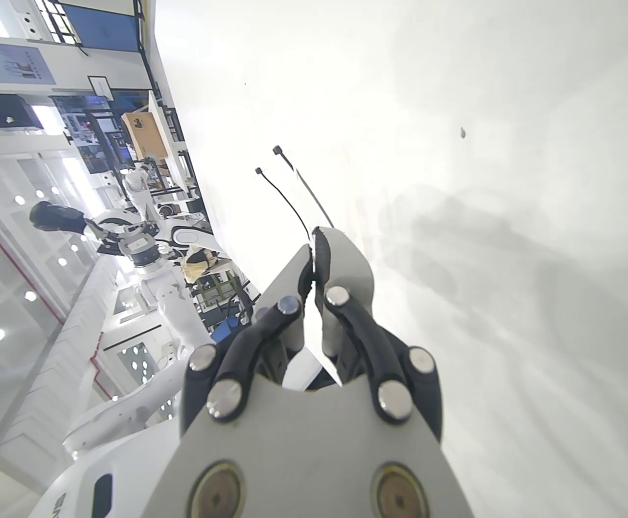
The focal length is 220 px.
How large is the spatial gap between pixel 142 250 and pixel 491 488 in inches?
29.56

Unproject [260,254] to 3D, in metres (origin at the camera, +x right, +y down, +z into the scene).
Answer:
(-0.137, 0.024, 0.426)

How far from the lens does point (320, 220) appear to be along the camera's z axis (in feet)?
0.671

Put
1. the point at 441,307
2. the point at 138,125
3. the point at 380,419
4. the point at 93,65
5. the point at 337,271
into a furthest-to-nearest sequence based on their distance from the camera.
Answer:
1. the point at 93,65
2. the point at 138,125
3. the point at 441,307
4. the point at 337,271
5. the point at 380,419

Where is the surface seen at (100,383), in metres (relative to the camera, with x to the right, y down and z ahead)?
(-4.027, 2.475, 3.815)

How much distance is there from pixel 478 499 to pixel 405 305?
0.144m

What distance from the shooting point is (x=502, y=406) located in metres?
0.116

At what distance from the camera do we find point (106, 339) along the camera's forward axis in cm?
398.7

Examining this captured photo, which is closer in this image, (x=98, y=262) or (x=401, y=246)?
(x=401, y=246)

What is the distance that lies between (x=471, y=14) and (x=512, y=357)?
143 millimetres

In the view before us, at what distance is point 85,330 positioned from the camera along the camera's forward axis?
379.4cm

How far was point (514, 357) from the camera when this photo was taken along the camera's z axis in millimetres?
103

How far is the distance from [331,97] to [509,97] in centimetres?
10.2

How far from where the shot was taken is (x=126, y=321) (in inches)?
167.74

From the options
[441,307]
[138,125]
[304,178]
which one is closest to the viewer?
[441,307]

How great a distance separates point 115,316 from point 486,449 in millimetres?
6120

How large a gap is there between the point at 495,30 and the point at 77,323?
5874 mm

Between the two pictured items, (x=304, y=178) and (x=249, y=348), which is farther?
(x=304, y=178)

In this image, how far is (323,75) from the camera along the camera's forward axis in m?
0.143

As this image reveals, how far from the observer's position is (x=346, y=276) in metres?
0.098

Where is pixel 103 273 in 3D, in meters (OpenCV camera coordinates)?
(-4.611, 0.634, 4.444)

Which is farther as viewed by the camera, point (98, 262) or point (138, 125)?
point (98, 262)

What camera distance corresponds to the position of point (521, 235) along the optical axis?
3.42 inches
